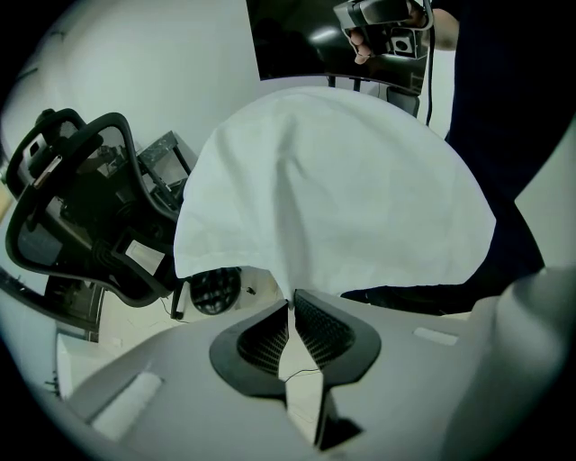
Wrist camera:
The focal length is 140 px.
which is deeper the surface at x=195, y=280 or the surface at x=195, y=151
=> the surface at x=195, y=151
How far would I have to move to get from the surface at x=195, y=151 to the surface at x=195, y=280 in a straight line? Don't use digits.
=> one thousand one hundred seventy-eight millimetres
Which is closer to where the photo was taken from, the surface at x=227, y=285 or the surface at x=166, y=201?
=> the surface at x=227, y=285
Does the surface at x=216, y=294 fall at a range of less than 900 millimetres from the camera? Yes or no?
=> yes
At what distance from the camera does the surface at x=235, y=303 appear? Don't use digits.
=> six hundred thirty-five millimetres
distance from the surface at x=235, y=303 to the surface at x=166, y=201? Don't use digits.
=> one thousand sixteen millimetres
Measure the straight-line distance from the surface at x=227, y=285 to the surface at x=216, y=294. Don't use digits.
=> seventy-nine millimetres
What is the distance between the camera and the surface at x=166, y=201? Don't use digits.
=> nine hundred six millimetres
